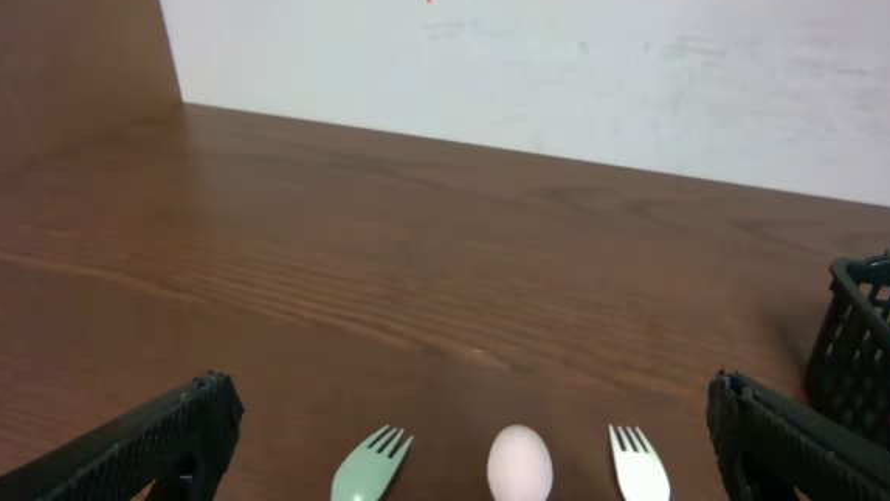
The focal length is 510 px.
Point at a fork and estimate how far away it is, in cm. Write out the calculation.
Pixel: (642, 476)
Edge pixels: (616, 468), (657, 458)
Apparent size = √((657 − 616)² + (468 − 458)²) = 42 px
Real size ≈ 2.3 cm
Distance from the camera = focal length × real size / apparent size = 510 × 2.3 / 42 = 27.9 cm
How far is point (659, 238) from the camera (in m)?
0.473
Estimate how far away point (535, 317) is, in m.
0.368
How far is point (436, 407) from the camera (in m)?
0.296
